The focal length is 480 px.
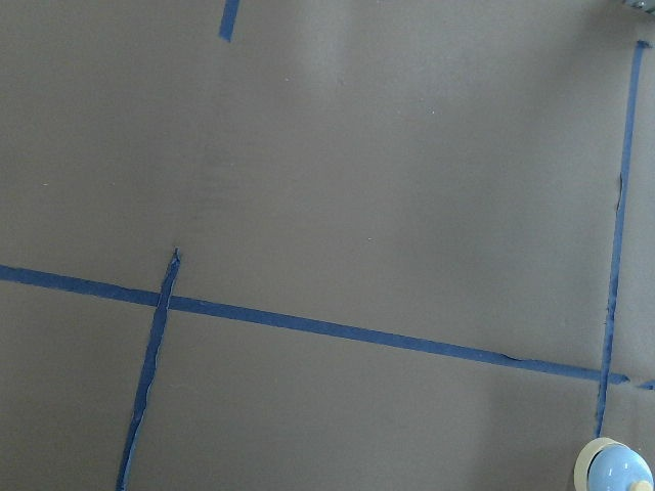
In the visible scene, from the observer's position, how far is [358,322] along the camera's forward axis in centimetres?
38.4

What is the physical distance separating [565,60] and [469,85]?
114 millimetres

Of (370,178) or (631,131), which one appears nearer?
(370,178)

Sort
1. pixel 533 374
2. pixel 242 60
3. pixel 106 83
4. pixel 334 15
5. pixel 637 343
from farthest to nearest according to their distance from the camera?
pixel 637 343 → pixel 533 374 → pixel 334 15 → pixel 242 60 → pixel 106 83

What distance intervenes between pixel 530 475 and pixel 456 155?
28.9cm

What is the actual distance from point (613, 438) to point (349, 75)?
1.352 ft

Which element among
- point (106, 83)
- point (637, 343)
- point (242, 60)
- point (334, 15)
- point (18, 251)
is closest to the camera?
point (18, 251)

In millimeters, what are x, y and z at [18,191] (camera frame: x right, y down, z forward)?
(-211, -39, 323)

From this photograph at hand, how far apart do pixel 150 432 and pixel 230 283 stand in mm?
118

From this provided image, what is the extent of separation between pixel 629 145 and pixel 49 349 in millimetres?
543

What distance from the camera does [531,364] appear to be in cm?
42.6

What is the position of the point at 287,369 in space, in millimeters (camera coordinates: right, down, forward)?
(-31, 93, 365)

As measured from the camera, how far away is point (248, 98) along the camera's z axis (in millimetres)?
372

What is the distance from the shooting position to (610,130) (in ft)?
1.542

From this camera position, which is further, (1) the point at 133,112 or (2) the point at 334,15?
(2) the point at 334,15

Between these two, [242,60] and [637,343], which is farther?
[637,343]

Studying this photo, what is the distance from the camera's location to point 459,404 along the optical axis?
40.4cm

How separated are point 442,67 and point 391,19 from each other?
0.060m

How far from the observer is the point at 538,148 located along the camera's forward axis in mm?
444

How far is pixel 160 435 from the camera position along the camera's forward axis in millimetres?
337

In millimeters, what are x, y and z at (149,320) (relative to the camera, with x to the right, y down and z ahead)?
(-127, 52, 341)

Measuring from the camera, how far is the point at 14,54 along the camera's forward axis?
32.8 cm

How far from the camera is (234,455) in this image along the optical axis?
350 mm
